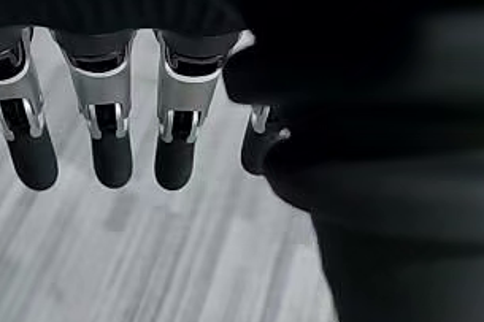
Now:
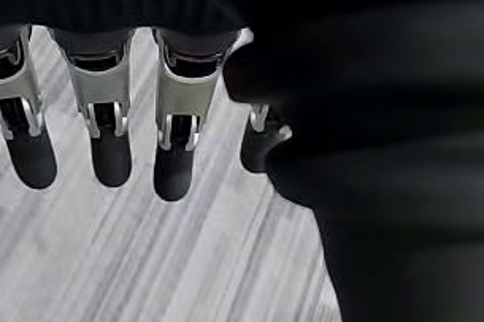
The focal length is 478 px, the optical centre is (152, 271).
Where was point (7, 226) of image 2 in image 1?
[23, 279]
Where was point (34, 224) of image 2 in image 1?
[49, 275]
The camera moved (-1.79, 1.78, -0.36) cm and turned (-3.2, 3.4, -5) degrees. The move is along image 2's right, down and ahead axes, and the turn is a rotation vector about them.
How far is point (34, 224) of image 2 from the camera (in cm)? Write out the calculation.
Match in image 1: (49, 275)
Lens distortion: small
Corrected for the turn = (49, 275) rotated by (3.2, -3.4, 5) degrees = (20, 238)
Parallax in x = 20 − 34 = -14 px
Pixels from centre = 20 − 152 = -132 px
Depth = (focal length × move right − pixels from centre × move ahead) / parallax = (478 × (-1.79) − (-132) × (-0.36)) / (-14) = (-855.62 − 47.52) / (-14) = -903.14 / (-14) = 64.5 cm
